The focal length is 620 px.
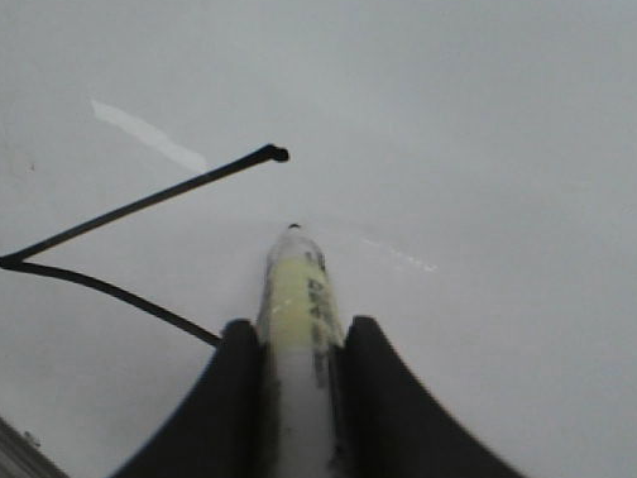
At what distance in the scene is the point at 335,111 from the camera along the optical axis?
190 mm

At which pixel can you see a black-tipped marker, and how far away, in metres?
(301, 290), 0.104 metres

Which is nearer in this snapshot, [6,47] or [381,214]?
[381,214]

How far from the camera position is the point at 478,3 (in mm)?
175

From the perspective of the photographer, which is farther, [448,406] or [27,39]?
[27,39]

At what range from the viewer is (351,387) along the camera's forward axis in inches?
3.75

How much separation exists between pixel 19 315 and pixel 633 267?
8.07 inches

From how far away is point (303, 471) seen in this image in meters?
0.063

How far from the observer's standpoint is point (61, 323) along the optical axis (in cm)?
22.5

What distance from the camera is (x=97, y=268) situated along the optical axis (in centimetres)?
22.0

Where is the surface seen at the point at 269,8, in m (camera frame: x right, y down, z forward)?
(-0.016, -0.075, 0.196)

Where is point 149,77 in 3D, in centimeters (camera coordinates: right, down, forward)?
(-5.9, -5.6, 21.1)

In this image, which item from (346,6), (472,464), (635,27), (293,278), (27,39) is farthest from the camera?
(27,39)

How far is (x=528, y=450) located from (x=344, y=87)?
0.116 m

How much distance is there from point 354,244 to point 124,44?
0.357 ft

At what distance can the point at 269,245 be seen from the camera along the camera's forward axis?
19.8 cm

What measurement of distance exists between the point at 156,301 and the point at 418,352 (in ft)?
0.296

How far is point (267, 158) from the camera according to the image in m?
0.198
